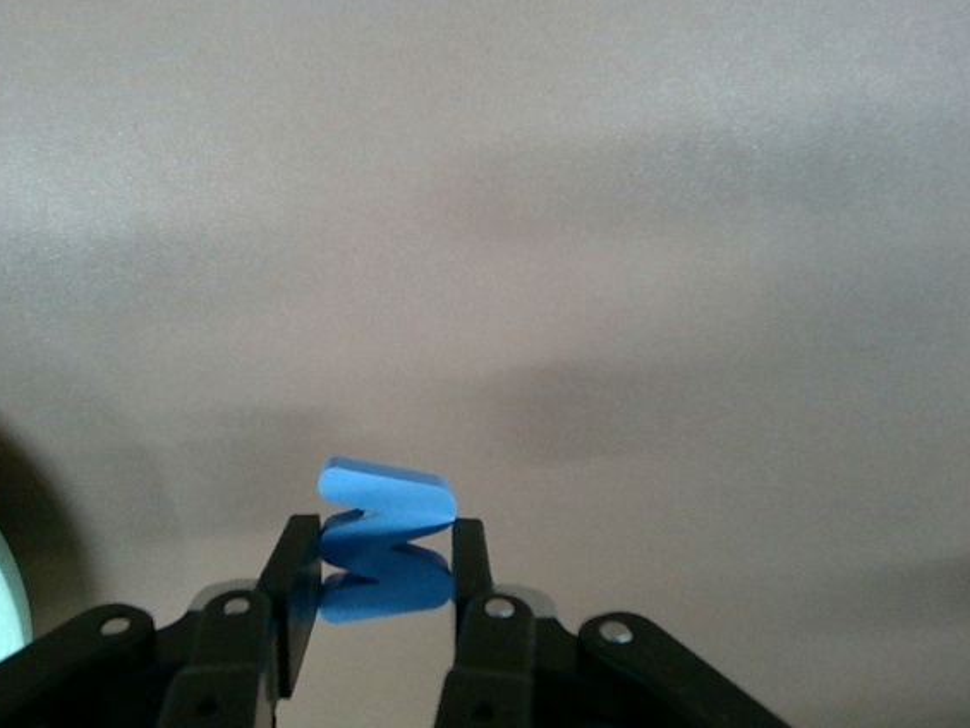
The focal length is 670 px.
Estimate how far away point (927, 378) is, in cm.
24.6
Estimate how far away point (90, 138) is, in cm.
22.3
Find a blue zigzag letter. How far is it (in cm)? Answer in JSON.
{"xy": [395, 577], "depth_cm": 14.8}
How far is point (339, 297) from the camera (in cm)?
23.5
